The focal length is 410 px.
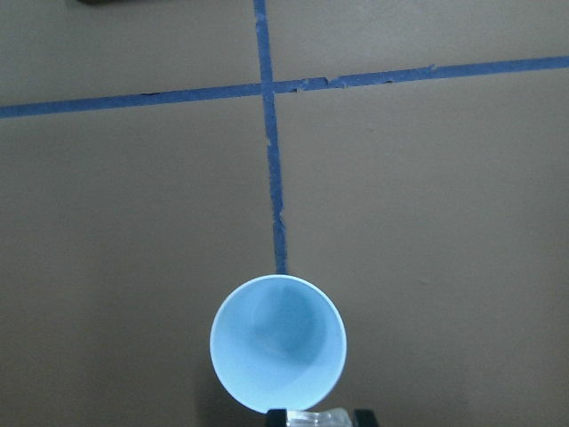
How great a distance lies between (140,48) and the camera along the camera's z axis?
338mm

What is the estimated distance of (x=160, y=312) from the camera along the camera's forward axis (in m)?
0.32

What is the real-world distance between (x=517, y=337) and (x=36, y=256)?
0.38 metres

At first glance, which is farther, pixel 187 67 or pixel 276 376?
pixel 187 67

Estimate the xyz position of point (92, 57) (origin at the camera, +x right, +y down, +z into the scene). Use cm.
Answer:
(-15.9, -12.8, 33.9)

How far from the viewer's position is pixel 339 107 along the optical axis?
12.96 inches

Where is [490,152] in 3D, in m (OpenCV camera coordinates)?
(0.161, -0.047, 0.323)

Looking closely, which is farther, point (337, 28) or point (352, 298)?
point (337, 28)

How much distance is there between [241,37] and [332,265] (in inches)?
7.82

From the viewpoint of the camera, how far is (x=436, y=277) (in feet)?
1.03

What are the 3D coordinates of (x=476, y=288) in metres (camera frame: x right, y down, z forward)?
(0.146, 0.058, 0.313)

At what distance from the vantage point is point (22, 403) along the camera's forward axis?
0.31m

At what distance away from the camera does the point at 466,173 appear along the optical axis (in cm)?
32.2

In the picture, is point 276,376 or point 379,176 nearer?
point 276,376

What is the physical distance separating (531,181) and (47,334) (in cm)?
39.4

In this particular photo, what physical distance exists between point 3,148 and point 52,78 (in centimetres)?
6.9

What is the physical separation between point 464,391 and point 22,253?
0.36 metres

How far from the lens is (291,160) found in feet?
1.07

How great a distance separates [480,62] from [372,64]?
3.42 inches

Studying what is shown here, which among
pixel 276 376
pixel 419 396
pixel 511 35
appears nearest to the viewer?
pixel 276 376

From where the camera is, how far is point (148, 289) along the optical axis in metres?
0.32

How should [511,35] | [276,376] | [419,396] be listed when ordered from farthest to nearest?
1. [511,35]
2. [419,396]
3. [276,376]

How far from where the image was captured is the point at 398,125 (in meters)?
0.33
